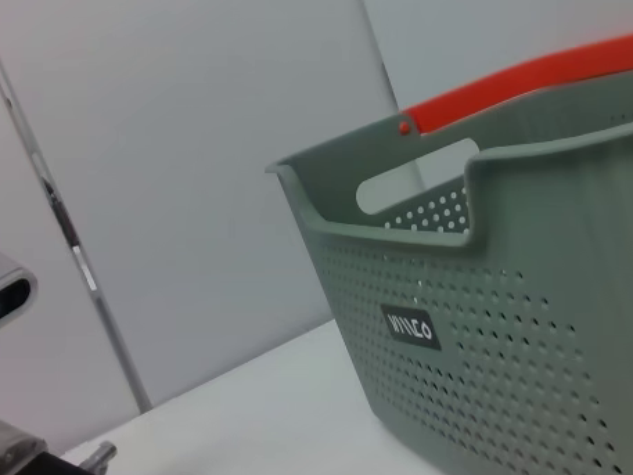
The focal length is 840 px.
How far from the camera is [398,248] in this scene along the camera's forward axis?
411 mm

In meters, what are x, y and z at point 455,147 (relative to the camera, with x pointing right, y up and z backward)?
(0.145, 0.095, -0.871)

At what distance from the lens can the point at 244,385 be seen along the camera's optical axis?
0.793 m

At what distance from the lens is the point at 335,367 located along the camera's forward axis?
74.8 cm

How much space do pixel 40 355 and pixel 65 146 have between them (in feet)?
0.641

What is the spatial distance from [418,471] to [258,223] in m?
0.396

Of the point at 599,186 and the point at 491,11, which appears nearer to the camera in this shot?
the point at 599,186

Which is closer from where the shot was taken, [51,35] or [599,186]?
[599,186]

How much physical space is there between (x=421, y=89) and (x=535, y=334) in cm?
54.1

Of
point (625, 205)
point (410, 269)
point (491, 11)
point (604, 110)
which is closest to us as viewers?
point (625, 205)

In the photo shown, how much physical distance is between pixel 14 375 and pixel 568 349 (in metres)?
0.606

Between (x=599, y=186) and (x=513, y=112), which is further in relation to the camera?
(x=513, y=112)

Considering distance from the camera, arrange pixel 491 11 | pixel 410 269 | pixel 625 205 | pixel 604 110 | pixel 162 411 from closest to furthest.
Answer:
pixel 625 205 → pixel 410 269 → pixel 604 110 → pixel 491 11 → pixel 162 411

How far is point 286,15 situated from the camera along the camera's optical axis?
2.790ft

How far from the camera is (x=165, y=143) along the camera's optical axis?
823mm

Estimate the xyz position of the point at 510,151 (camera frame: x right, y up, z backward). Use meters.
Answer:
(0.069, 0.031, -0.297)

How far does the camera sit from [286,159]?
23.19 inches

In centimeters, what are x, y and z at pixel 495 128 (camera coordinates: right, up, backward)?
(14.1, 8.6, -65.2)

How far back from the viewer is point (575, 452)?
35.6 centimetres

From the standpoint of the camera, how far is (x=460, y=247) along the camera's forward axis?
0.354m

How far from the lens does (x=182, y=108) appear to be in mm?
825

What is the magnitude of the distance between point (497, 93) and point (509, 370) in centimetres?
33.6

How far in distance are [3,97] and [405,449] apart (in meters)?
0.481
